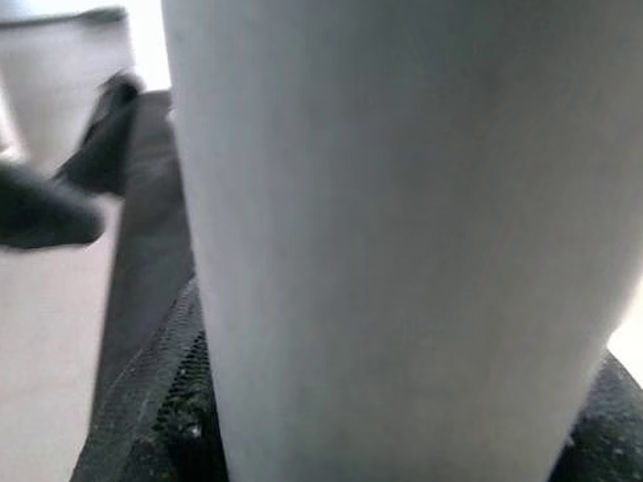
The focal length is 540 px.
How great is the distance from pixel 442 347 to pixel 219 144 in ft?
0.10

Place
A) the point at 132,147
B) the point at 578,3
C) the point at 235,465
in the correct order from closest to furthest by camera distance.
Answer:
1. the point at 578,3
2. the point at 235,465
3. the point at 132,147

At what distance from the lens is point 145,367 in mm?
64

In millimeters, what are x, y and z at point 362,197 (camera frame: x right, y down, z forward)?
(3, -4, 46)

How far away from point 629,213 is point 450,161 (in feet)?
0.06

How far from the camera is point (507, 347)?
5.4cm

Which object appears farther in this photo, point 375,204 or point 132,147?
point 132,147

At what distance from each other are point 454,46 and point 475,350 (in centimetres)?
3.0

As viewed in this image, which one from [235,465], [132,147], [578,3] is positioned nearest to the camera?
[578,3]

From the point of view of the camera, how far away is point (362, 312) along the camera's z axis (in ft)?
0.17

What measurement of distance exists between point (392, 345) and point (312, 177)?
19mm

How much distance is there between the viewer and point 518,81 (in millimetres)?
40

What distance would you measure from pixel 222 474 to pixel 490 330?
0.04 m

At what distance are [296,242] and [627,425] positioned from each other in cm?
4.4

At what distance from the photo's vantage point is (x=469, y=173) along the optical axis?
44 mm

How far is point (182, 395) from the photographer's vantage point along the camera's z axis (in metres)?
0.06

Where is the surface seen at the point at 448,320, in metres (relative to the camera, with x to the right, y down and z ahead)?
(0.012, 0.008, 0.052)

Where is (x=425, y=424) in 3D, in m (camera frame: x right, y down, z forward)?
(0.011, 0.020, 0.059)

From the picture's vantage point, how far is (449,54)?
39 mm

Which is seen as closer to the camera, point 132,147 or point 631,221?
point 631,221

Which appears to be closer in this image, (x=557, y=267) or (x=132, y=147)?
(x=557, y=267)

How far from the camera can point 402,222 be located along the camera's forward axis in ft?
0.15

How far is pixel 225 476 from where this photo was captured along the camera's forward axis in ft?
0.21
